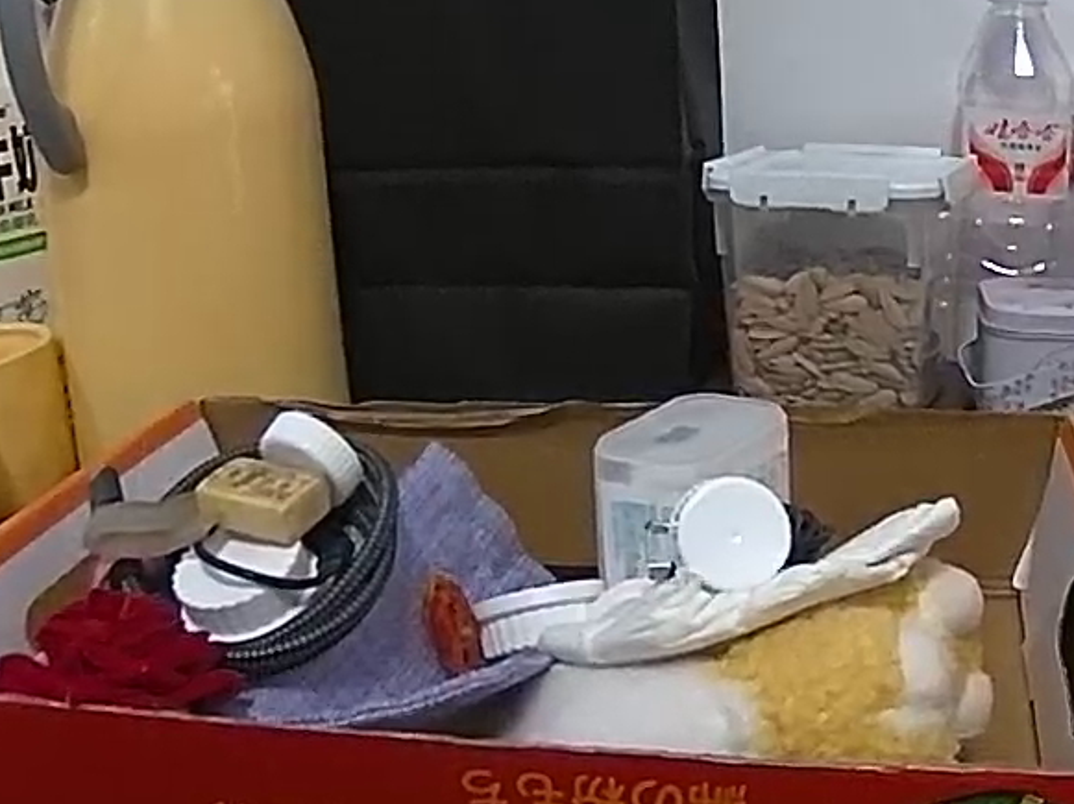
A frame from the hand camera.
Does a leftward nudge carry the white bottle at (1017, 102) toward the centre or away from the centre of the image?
toward the centre
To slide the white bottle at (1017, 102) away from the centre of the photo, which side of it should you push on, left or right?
left
